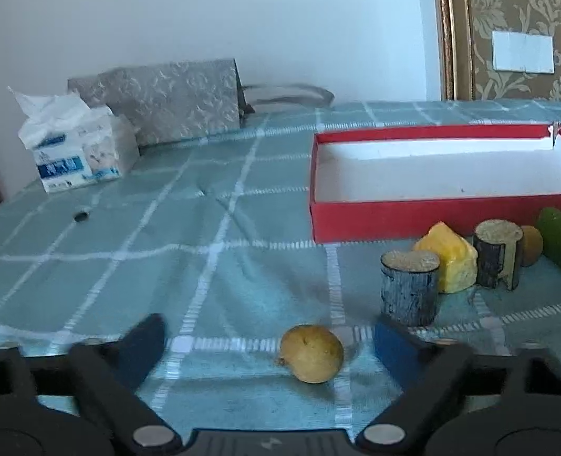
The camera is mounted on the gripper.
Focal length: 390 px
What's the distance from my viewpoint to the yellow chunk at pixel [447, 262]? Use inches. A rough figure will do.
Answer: 9 in
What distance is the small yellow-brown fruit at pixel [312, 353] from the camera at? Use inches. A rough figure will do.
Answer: 7 in
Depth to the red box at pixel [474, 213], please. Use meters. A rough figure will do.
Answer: 0.26 m
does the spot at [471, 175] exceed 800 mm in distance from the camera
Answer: No
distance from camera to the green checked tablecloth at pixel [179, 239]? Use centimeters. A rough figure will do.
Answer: 33 cm
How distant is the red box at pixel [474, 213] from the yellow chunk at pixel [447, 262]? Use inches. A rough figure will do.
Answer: 3 in
